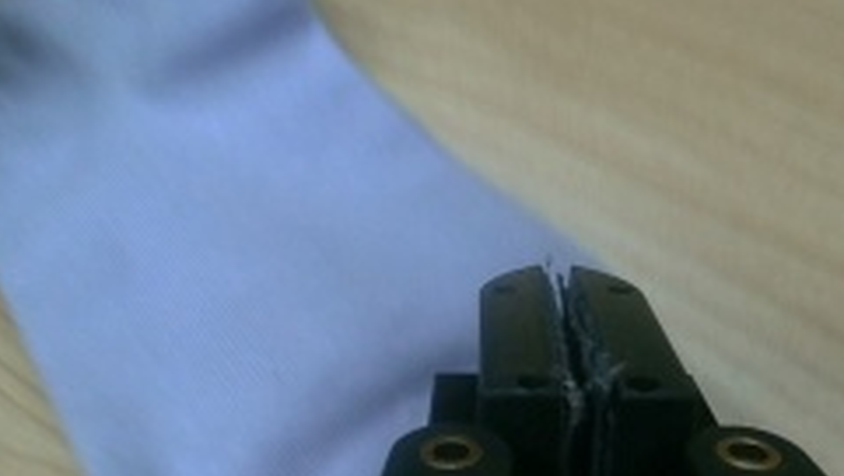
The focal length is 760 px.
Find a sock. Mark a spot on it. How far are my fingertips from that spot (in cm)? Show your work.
Where the fingertips would meet: at (538, 344), depth ≈ 11.2 cm
Sock: at (239, 239), depth ≈ 15.1 cm
Forward = object depth - fingertip depth = 15.1 - 11.2 = 3.9 cm
Right of the fingertips ≈ -5.6 cm
Down from the fingertips ≈ -1.9 cm
Straight-line distance = sqrt(forward^2 + right^2 + down^2) = sqrt(3.9^2 + (-5.6)^2 + (-1.9)^2) = 7.1 cm
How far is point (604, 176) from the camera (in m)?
0.15
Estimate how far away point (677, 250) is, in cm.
14.4
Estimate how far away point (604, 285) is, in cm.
9.6
